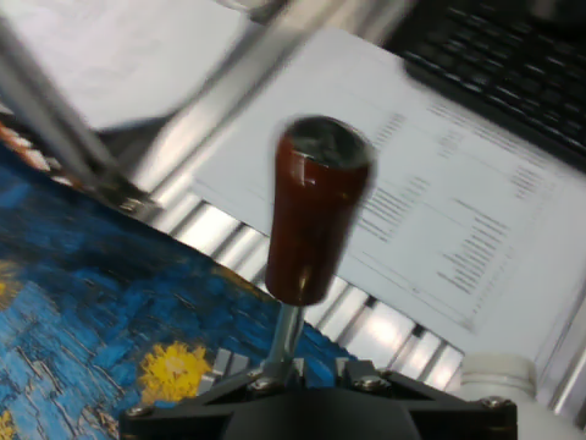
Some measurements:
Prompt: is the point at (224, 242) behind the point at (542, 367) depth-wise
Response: Yes.

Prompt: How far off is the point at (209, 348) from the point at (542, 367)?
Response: Approx. 9.2 inches.

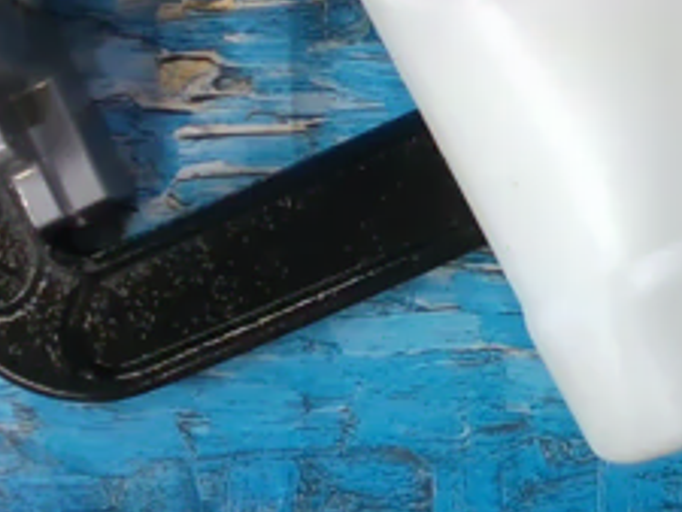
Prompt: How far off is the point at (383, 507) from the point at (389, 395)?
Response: Approx. 1.3 inches.

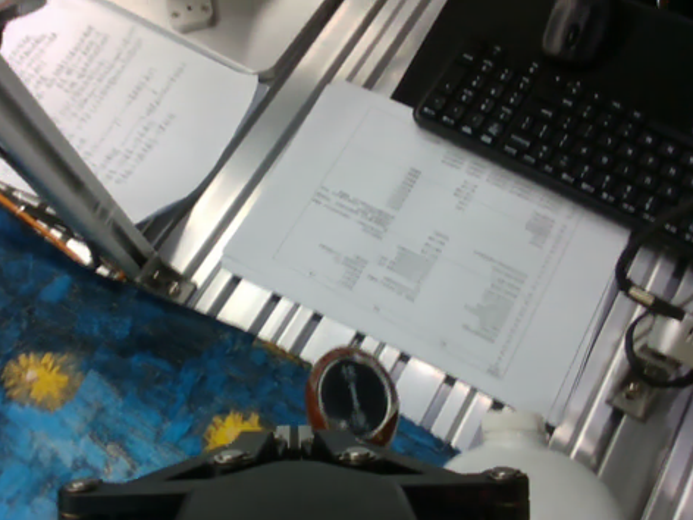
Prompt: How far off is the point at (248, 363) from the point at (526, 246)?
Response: Approx. 10.0 inches.

